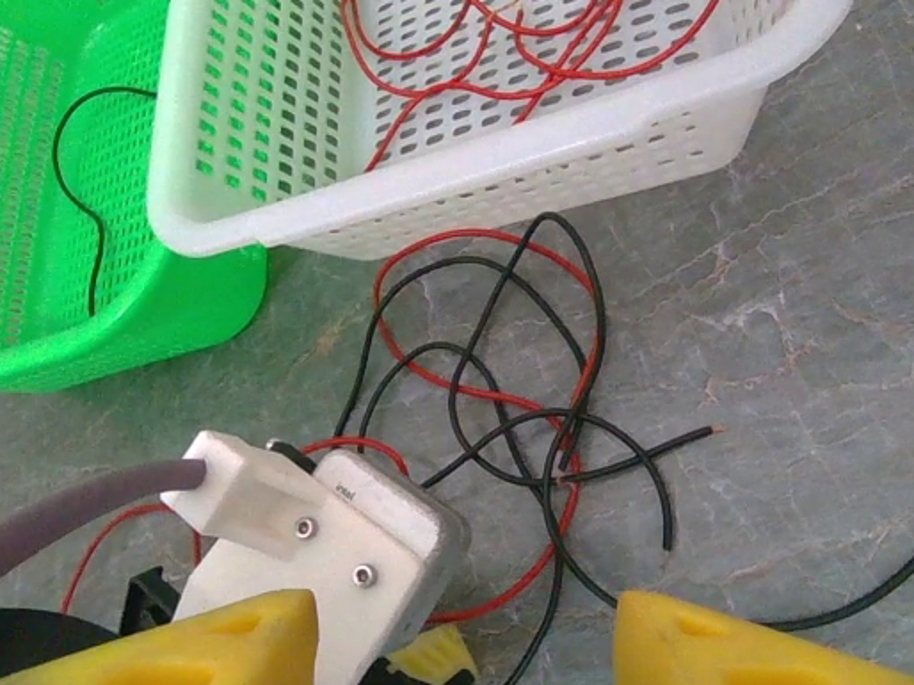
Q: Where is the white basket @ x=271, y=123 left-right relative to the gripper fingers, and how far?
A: 9.6 centimeters to the left, roughly.
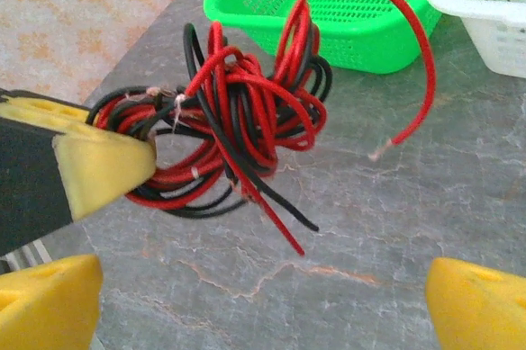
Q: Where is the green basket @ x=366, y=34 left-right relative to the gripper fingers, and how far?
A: 7.6 centimeters to the right, roughly.
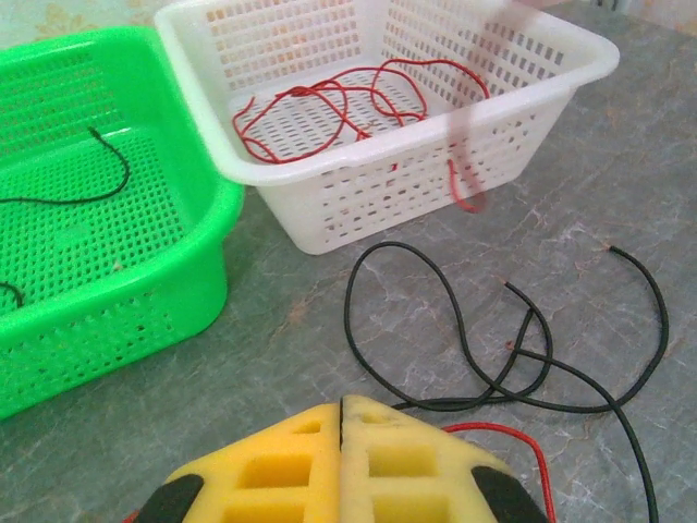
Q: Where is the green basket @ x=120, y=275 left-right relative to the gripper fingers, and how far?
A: 10.0 centimeters to the left, roughly.
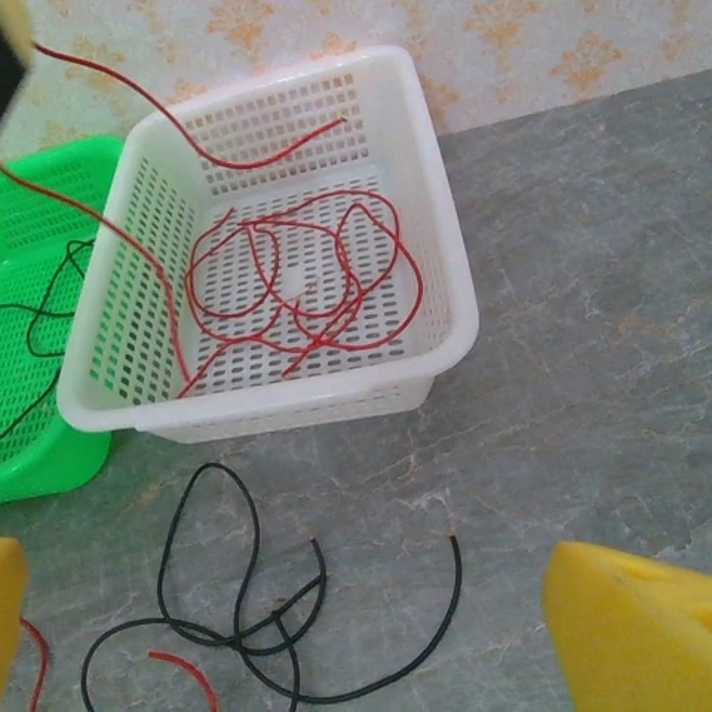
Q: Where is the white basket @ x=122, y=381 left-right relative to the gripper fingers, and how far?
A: 11.9 centimeters to the left, roughly.
